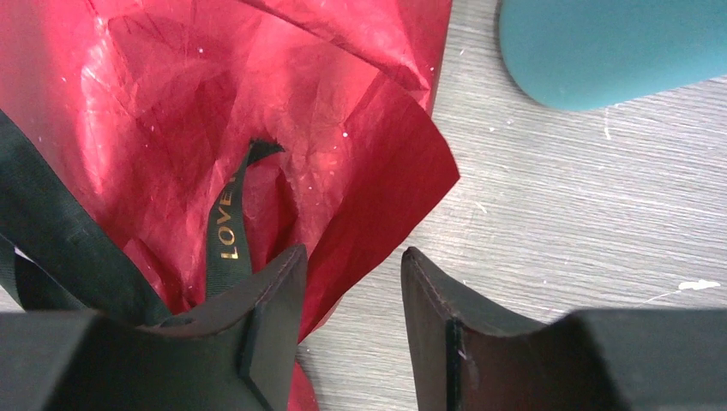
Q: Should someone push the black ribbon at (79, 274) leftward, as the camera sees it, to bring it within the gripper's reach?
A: no
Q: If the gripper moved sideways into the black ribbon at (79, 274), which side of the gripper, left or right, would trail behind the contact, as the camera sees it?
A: right
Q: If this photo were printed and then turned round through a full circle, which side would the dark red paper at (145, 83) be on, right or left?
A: left
